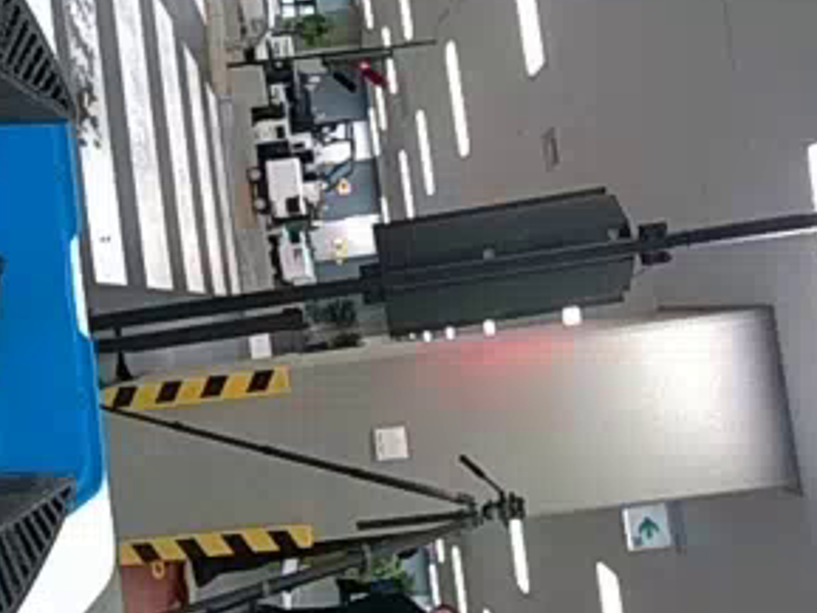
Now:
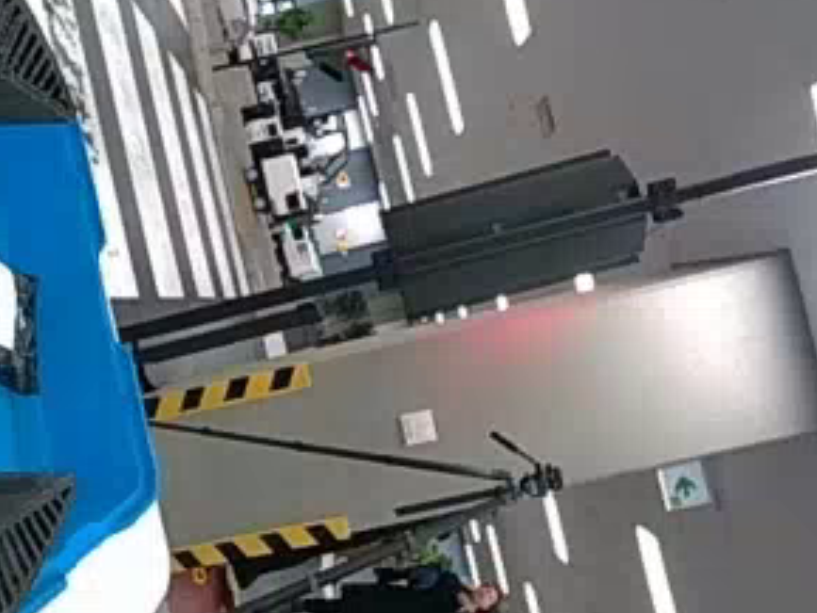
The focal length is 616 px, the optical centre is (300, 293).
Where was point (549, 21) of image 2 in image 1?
[564, 57]
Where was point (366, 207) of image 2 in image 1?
[366, 218]
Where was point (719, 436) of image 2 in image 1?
[686, 482]
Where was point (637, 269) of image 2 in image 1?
[623, 309]
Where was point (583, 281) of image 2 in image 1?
[570, 314]
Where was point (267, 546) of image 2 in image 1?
[228, 546]
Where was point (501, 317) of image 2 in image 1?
[487, 342]
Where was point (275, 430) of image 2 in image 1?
[248, 432]
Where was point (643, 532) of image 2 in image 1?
[603, 569]
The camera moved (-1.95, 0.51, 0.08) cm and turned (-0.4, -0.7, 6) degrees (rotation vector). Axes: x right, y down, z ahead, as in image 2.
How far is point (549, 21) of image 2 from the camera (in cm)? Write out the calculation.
In image 1: (564, 57)
Lens distortion: small
Corrected for the turn = (564, 57) rotated by (0.4, 0.7, -6) degrees = (547, 24)
Parallax in y = 24 - 21 = 3 px, too small to triangulate
Depth ≈ 405.0 cm
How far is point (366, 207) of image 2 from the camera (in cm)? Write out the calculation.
In image 1: (366, 218)
Lens distortion: small
Corrected for the turn = (366, 218) rotated by (0.4, 0.7, -6) degrees = (365, 207)
Parallax in x = 365 - 366 = -1 px, too small to triangulate
Depth ≈ 984.0 cm
